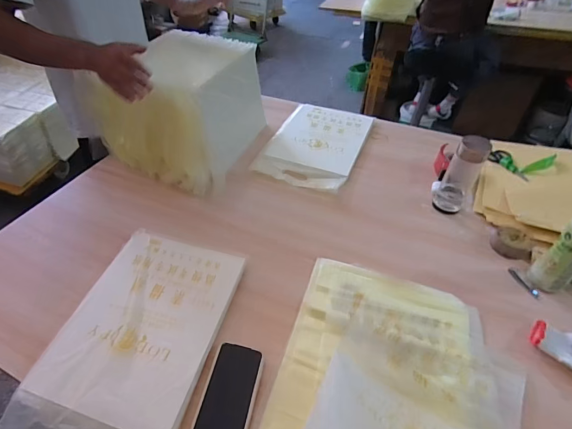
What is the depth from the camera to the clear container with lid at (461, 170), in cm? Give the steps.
Edge pixels: (478, 135), (440, 211)
True size across the line of sight ≈ 20.7 cm
Size in pixels = √((478 - 440)² + (211 - 135)²) = 85 px
Focal length ≈ 350 px
Depth = focal length × true size / size in pixels = 350 × 20.7 / 85 = 85.2 cm
